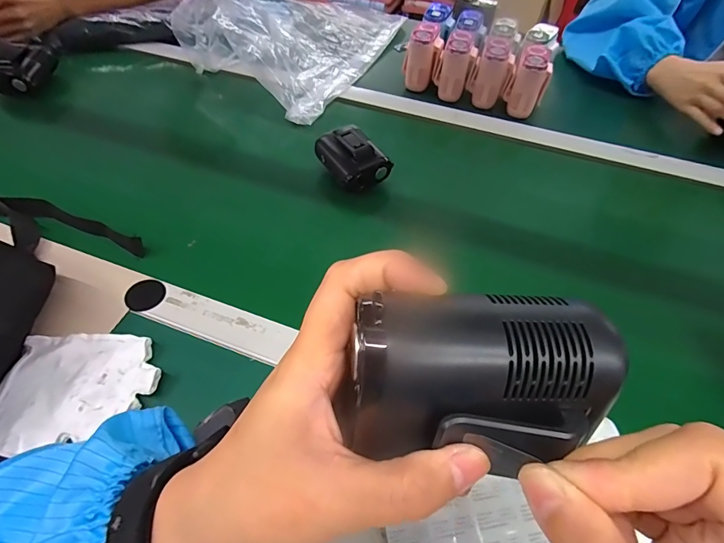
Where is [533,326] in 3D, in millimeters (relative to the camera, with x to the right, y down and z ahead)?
(51, 16, 122)

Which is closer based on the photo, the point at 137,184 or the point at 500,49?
the point at 500,49

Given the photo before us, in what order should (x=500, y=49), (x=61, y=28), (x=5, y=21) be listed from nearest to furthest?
(x=500, y=49) → (x=5, y=21) → (x=61, y=28)

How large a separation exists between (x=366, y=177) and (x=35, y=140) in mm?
609

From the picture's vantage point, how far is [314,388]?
135 mm

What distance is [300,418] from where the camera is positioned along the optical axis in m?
0.13

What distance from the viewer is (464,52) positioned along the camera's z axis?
2.042 feet

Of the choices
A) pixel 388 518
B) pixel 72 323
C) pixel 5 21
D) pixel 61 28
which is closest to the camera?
pixel 388 518

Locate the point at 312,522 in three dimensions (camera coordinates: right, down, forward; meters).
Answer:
(-0.014, 0.074, 0.121)

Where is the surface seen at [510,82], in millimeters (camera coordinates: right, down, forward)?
(228, -291, 636)

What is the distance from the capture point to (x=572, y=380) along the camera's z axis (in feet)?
0.39

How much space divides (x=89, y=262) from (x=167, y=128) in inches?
18.27

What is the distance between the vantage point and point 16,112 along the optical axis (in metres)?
0.68

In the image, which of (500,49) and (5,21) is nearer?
(500,49)

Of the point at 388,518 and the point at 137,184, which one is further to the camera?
the point at 137,184

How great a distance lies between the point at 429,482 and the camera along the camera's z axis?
0.12 metres

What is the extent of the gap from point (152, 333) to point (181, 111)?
0.64 metres

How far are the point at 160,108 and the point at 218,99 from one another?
0.17 meters

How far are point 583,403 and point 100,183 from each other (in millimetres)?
909

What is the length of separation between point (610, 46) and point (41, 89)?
3.089 feet

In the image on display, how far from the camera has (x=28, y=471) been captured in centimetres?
21.1

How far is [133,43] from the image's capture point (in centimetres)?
77.3

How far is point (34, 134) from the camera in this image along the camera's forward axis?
0.70m
